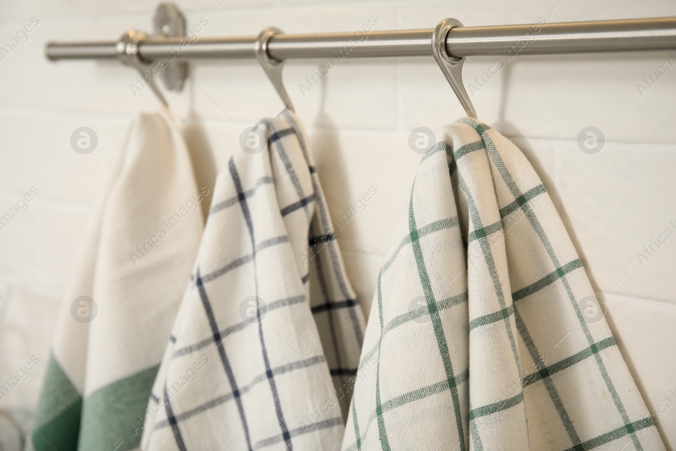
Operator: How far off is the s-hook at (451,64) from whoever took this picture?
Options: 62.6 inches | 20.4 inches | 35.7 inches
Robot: 20.4 inches
